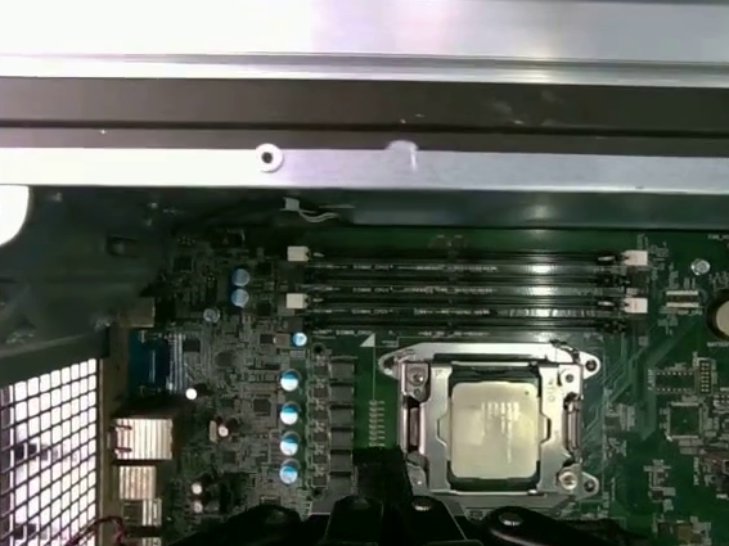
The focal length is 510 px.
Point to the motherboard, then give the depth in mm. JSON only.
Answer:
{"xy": [223, 380], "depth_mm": 233}

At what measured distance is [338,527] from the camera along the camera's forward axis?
0.099 meters

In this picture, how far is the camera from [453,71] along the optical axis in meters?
0.262

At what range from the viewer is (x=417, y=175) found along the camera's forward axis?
87 mm

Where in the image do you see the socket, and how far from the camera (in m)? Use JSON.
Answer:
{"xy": [418, 422], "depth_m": 0.230}

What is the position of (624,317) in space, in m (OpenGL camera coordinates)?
(0.114, -0.020, -0.226)

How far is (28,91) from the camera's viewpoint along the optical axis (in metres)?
0.084

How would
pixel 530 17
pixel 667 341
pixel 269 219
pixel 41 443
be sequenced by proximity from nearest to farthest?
pixel 41 443, pixel 269 219, pixel 667 341, pixel 530 17

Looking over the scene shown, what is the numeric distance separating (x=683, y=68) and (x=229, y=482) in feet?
1.005

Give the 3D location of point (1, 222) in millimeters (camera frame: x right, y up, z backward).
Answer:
(-64, 9, -87)

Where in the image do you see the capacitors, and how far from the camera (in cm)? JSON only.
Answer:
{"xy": [291, 413], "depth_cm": 22.5}

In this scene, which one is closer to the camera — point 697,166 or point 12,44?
point 697,166

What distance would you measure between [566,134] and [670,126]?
0.018 m

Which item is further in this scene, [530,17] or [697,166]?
[530,17]

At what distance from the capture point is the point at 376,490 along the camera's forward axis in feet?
0.422

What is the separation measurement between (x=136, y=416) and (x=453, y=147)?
7.01 inches

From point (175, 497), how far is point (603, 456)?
7.80 inches

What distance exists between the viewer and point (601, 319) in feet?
0.774

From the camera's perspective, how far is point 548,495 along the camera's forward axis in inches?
9.23

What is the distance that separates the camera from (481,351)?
0.236 m
